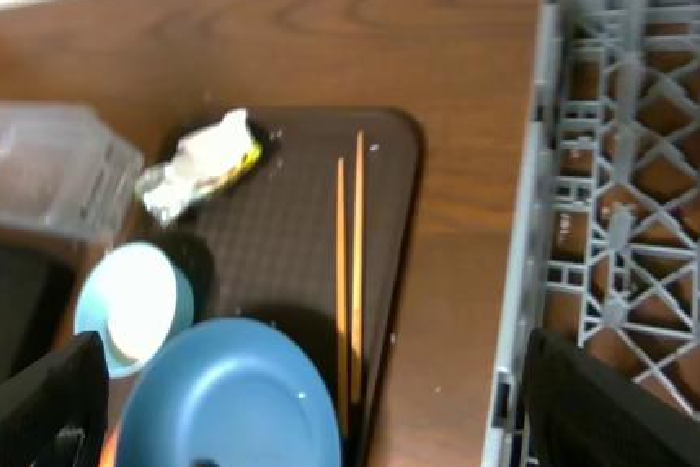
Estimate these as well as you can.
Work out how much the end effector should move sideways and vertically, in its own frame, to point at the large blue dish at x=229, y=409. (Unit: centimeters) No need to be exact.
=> left: 8 centimeters, down: 30 centimeters
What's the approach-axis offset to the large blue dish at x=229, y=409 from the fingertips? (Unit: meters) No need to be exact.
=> 0.26 meters
